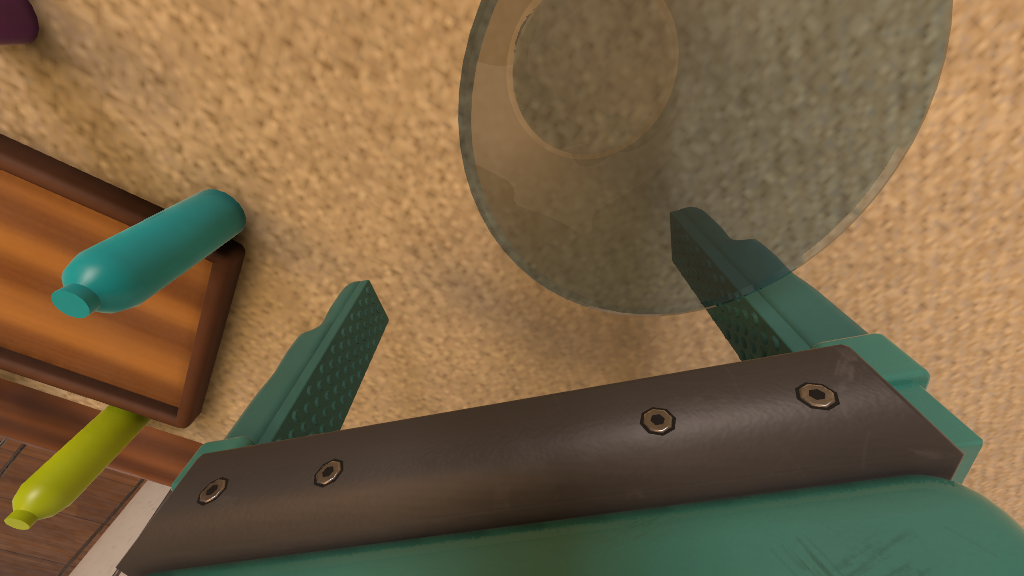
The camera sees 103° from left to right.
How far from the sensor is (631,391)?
62 millimetres

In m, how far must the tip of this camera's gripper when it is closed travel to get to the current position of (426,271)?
0.062

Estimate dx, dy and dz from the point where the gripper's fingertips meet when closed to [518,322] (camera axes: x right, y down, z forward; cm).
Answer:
(0.1, 2.5, 6.0)

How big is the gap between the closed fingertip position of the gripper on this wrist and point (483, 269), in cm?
4.6

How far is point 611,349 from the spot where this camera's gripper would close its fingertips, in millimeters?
95

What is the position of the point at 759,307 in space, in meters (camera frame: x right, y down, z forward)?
(0.054, 0.004, 0.090)

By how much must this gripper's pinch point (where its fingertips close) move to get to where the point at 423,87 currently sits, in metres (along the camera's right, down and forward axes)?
(-0.036, -0.069, 0.002)

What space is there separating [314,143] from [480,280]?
9.1 cm

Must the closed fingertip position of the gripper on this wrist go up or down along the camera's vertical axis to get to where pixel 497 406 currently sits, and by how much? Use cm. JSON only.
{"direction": "down", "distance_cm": 2.6}

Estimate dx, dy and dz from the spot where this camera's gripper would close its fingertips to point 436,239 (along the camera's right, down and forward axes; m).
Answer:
(-0.037, -0.016, 0.035)

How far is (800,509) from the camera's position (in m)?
0.043

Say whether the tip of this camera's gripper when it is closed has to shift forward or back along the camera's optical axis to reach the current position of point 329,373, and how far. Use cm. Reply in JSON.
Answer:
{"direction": "back", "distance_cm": 3.4}

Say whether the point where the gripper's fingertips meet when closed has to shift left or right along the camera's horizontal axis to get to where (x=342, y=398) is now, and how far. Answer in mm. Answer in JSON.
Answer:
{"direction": "left", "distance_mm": 53}

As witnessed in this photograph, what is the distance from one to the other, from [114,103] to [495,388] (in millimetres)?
211

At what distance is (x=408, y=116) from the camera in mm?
160

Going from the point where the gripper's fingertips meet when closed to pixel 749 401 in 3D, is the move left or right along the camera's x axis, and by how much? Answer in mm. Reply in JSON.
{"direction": "right", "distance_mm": 30}

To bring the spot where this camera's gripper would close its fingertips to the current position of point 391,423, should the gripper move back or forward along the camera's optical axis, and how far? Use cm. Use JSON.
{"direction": "back", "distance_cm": 8.3}

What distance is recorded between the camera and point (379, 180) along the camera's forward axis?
17.3cm

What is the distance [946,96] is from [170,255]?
28.9 cm

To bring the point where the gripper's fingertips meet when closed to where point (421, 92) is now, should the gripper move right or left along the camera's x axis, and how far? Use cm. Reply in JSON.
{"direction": "left", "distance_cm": 3.7}
